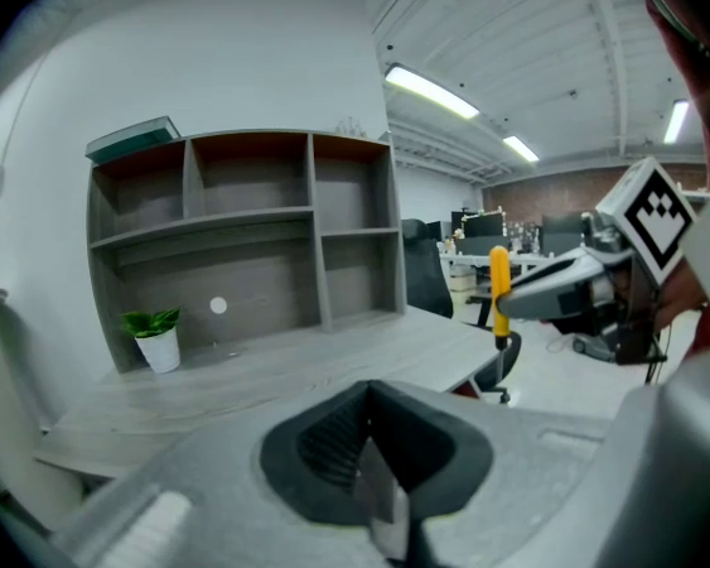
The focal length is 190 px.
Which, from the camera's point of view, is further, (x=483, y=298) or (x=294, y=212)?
(x=483, y=298)

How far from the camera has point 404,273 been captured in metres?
0.60

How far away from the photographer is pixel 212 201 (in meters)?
0.45

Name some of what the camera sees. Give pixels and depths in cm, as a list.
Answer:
- screwdriver (498, 290): 16.4 cm

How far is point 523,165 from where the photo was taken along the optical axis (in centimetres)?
296.8

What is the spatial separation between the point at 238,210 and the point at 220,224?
9.3 cm

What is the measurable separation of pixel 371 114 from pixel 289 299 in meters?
0.76

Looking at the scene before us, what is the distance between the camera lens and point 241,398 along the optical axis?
0.27 m

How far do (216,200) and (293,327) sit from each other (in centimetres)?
45.0

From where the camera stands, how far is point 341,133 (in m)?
0.50

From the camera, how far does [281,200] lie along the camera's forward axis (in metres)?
0.53

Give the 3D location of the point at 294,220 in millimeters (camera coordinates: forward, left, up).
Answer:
(538, 180, 190)

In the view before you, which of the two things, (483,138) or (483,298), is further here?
(483,138)

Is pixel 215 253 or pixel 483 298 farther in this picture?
pixel 483 298

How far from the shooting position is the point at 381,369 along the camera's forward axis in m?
0.34

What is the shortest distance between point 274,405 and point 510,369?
92.4 cm

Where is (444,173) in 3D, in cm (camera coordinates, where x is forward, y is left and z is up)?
(375.0, -202.7, 254.6)

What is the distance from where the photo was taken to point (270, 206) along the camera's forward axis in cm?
51.9
